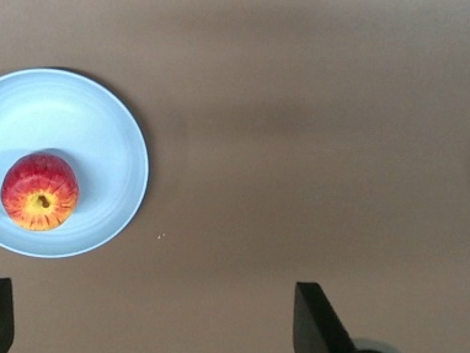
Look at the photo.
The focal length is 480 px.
To move the apple away from the middle of the image, do I slide it left or right?
Answer:
left
Would the gripper need to open wider for the apple than for the blue plate at (55,111)?
Answer:
no
If the apple and the blue plate at (55,111) were each packed in a box cut exactly to size, which box would the blue plate at (55,111) go into, the smaller box or the bigger box?
Answer:
the bigger box
Gust hitting the apple on its outward-facing side: would it move right or left in the photo?
Answer:
right
